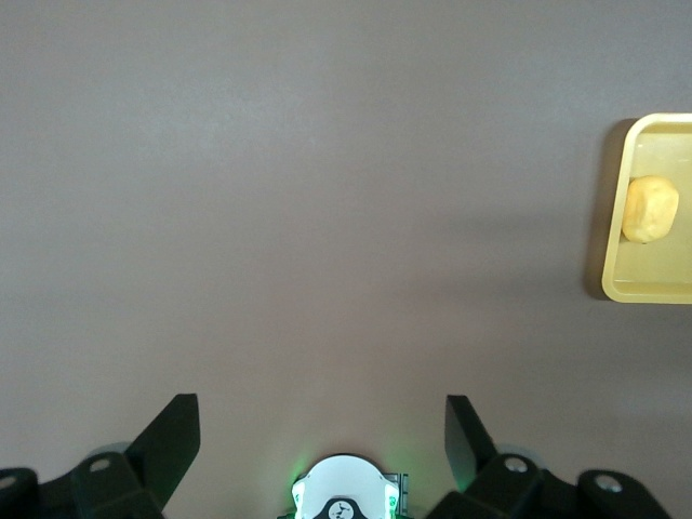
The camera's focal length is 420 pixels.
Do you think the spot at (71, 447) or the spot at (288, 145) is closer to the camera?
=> the spot at (288, 145)
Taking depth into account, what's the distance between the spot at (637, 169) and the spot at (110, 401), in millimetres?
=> 889 mm
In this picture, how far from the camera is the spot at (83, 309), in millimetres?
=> 670 mm
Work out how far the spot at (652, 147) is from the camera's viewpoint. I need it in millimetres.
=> 559 mm
